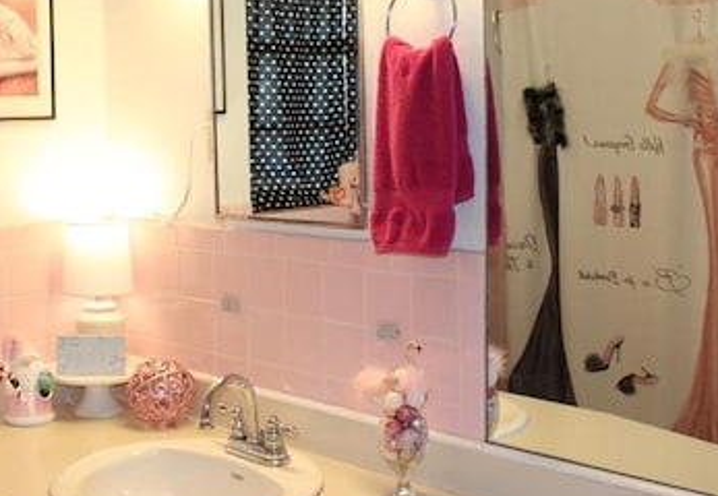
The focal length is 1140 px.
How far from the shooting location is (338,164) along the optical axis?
2.17 metres

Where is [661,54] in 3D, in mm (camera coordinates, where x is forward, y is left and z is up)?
(1677, -441, 284)

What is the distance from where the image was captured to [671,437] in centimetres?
173

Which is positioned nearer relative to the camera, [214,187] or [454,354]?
[454,354]

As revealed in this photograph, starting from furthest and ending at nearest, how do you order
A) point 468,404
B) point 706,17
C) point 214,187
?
point 214,187
point 468,404
point 706,17

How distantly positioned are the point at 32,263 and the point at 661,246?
1.46 metres

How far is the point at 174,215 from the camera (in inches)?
98.9

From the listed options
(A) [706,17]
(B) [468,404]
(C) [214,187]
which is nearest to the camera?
(A) [706,17]

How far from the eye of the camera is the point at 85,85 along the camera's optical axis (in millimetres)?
2613

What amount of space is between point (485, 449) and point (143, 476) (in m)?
0.71

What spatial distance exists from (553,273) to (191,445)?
861mm

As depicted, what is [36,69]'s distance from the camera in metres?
2.51

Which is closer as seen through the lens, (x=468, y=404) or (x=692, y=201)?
(x=692, y=201)

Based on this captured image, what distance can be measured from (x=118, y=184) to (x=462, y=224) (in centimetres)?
100

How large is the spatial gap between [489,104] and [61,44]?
3.74ft

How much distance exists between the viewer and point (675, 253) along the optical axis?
169cm

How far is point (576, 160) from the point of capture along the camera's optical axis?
180cm

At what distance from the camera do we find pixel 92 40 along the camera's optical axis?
103 inches

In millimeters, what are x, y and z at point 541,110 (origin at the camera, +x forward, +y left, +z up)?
(1829, -291, 221)

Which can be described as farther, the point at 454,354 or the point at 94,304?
the point at 94,304

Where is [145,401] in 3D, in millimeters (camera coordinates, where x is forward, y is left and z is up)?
(2396, 450, -325)

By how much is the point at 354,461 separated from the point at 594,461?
0.51m

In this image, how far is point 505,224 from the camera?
1.89 meters
